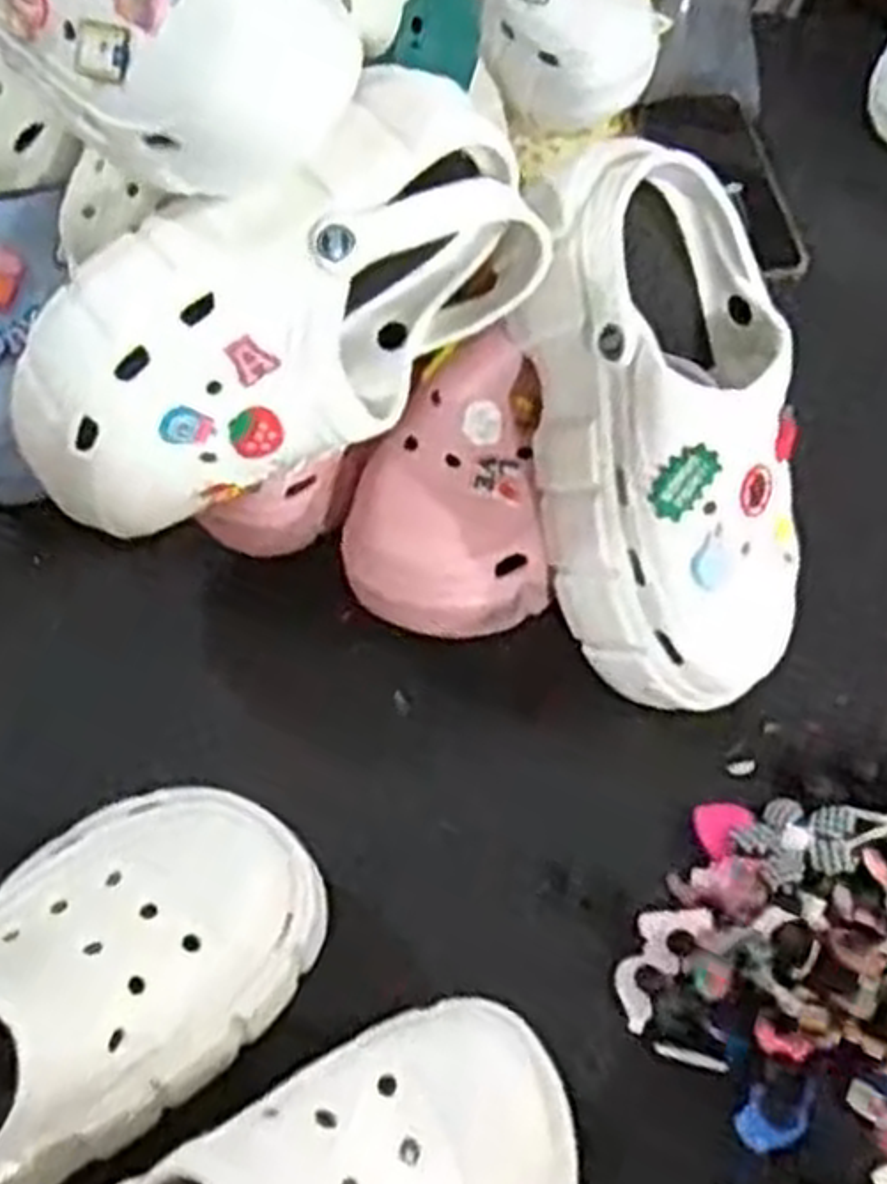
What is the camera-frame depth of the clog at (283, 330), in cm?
60.2
